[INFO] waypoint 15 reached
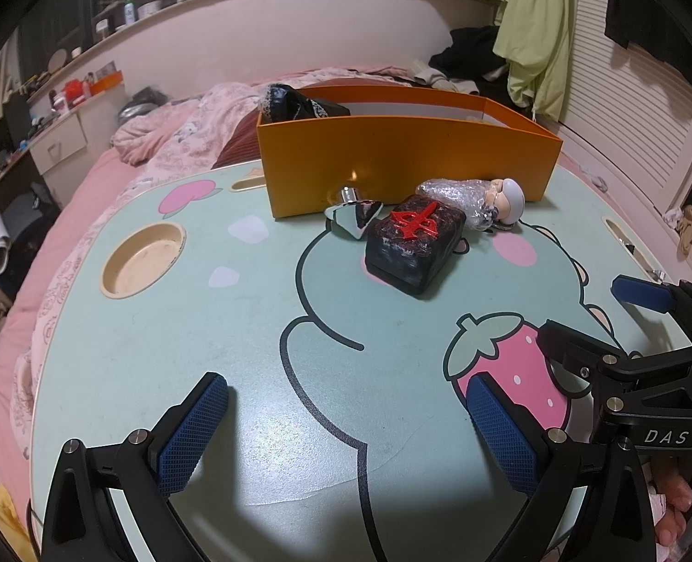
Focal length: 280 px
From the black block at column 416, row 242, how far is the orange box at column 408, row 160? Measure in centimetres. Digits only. 7.0
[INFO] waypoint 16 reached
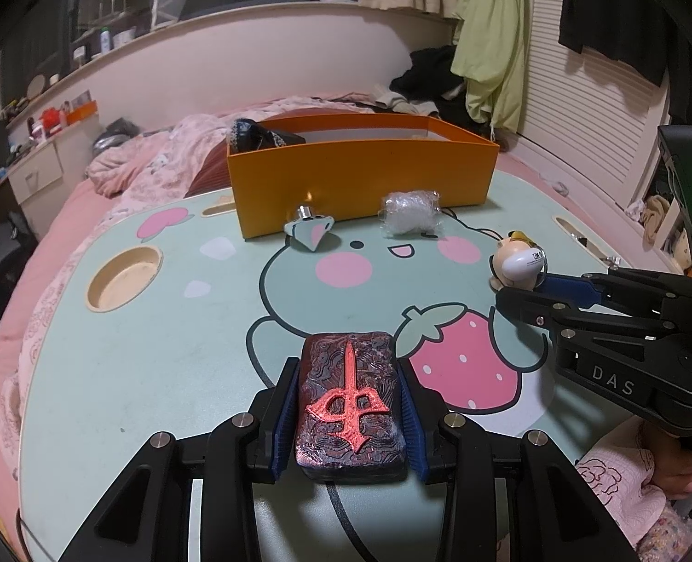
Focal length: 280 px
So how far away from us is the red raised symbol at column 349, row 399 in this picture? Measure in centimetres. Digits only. 9.0
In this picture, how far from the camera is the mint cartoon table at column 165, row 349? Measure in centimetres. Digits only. 13.2
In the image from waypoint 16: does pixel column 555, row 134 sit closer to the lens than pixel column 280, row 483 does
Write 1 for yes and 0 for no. 0
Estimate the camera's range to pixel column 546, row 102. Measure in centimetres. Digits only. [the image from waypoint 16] 69.2
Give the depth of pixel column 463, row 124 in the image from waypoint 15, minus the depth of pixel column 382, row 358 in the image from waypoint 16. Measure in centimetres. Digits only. 4.6
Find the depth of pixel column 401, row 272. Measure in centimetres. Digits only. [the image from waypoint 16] 18.1
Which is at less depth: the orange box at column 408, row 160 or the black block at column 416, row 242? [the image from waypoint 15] black block
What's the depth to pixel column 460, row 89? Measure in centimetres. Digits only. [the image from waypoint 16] 95.1
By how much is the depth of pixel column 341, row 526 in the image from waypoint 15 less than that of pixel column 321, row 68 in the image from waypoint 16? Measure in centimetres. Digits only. 99.4
